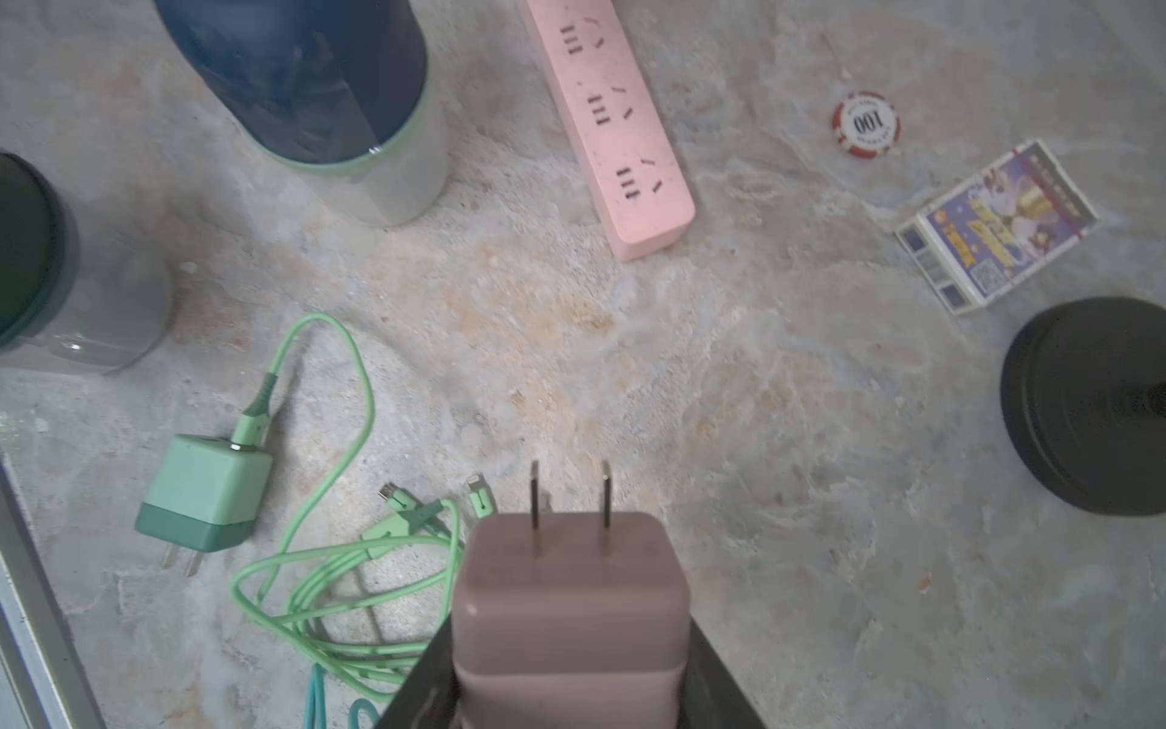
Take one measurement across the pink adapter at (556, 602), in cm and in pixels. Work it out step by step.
Real size: about 3.8 cm
Edges: (453, 602), (689, 602)
Size in the image = 689 - 453 = 236 px
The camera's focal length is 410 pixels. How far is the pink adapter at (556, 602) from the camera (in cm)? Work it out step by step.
Distance from the camera = focal length * real size / size in the image = 410 * 3.8 / 236 = 6.6 cm
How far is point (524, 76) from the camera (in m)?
0.259
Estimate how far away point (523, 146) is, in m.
0.253
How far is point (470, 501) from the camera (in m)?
0.224
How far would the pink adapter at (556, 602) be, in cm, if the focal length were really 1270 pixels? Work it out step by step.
Distance from the camera = focal length * real size / size in the image = 1270 * 3.8 / 236 = 20.4 cm
